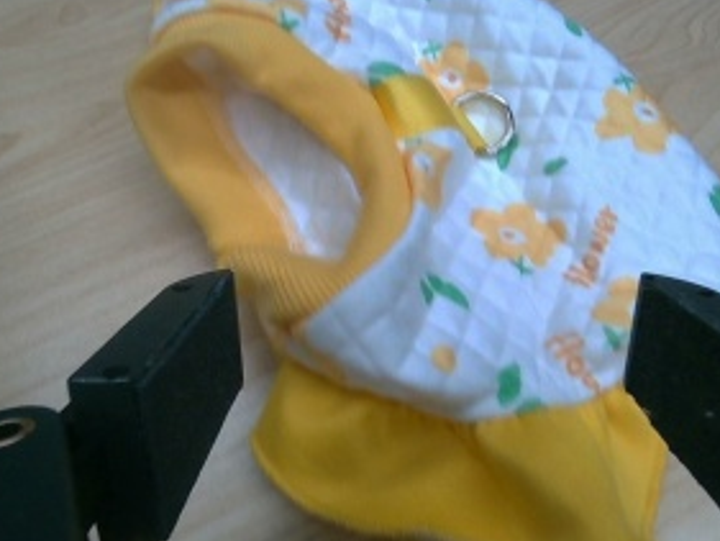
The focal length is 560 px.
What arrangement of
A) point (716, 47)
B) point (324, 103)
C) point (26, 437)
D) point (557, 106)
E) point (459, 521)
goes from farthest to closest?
point (716, 47) → point (557, 106) → point (324, 103) → point (459, 521) → point (26, 437)

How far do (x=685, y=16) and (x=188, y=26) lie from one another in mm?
235

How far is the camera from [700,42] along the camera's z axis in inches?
9.95

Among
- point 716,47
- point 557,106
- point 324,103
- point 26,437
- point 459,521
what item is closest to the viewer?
point 26,437

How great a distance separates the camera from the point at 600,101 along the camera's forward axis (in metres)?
0.180

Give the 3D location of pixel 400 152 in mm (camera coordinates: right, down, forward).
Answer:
(12, -33, 156)

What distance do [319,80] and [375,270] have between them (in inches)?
2.65

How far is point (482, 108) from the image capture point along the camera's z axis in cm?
19.9

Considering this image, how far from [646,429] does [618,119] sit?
98 mm

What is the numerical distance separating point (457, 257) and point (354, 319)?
0.161 feet

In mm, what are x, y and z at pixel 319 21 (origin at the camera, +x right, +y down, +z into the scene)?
(-12, -76, 170)

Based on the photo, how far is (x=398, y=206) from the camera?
0.460 ft

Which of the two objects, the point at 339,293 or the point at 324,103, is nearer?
the point at 339,293

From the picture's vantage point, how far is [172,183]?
168 mm

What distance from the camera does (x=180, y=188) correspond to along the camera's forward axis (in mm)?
166

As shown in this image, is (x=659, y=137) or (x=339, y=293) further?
(x=659, y=137)

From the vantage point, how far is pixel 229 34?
6.40 inches

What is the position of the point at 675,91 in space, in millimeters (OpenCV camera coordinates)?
(136, -77, 234)

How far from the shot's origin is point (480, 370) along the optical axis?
0.129 m

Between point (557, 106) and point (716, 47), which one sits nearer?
point (557, 106)

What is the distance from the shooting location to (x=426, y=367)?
0.124m

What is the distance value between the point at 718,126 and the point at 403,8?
139mm

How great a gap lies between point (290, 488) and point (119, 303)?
0.261 feet
